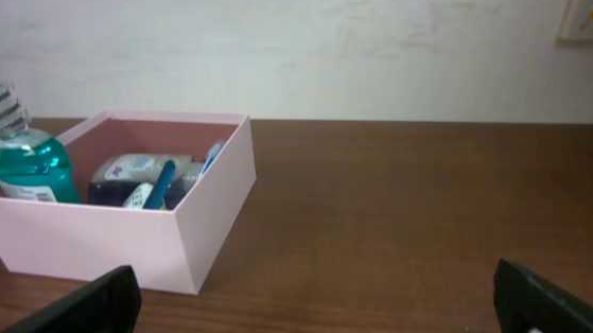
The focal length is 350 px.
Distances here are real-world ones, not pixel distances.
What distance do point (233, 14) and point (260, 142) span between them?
210 millimetres

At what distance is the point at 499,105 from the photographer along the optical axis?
22.85 inches

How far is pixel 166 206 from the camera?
355mm

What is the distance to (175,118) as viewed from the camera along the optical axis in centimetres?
43.3

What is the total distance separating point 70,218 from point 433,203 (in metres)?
0.363

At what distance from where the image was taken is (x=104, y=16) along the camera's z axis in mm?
569

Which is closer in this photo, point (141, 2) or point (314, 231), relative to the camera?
point (314, 231)

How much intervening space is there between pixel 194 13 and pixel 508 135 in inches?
21.56

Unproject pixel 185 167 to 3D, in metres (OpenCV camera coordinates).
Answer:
(-0.131, 0.001, 0.409)

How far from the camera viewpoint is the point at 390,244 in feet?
1.137

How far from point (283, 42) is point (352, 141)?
19.8 centimetres

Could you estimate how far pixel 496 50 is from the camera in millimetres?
534

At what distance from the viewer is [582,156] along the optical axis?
484mm

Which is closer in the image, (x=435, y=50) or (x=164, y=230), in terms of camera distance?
(x=164, y=230)

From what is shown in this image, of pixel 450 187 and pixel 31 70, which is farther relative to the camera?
pixel 31 70

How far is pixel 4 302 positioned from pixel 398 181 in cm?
42.1

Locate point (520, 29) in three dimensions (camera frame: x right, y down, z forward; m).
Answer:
(0.346, -0.212, 0.515)

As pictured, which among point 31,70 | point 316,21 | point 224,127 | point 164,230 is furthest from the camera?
point 31,70

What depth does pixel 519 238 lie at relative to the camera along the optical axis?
1.138ft

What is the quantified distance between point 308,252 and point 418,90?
37.8 cm

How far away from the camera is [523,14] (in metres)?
0.504

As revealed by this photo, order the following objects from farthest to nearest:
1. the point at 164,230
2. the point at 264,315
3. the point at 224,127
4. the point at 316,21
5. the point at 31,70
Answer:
the point at 31,70
the point at 316,21
the point at 224,127
the point at 264,315
the point at 164,230

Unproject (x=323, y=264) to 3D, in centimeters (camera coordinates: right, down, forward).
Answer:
(2.5, 9.3, 32.8)
